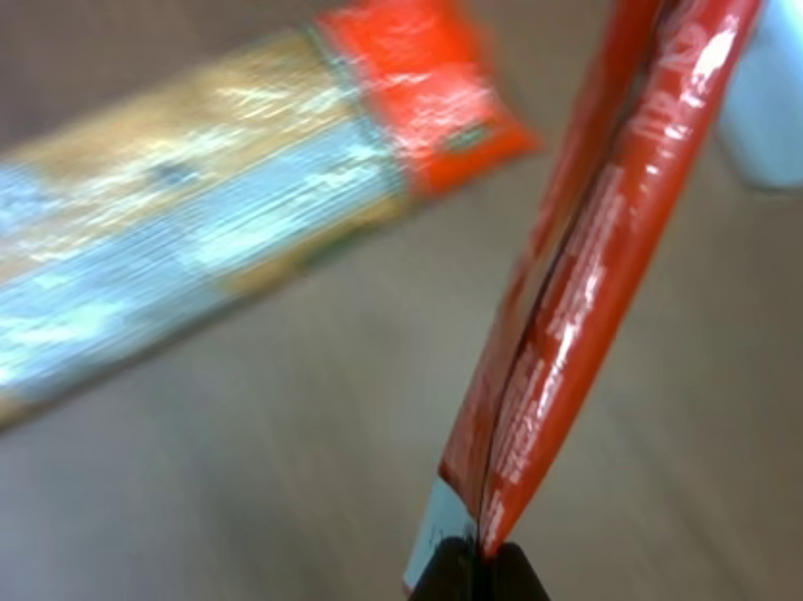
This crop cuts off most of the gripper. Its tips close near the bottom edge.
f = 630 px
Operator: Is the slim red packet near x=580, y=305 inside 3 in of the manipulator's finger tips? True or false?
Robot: true
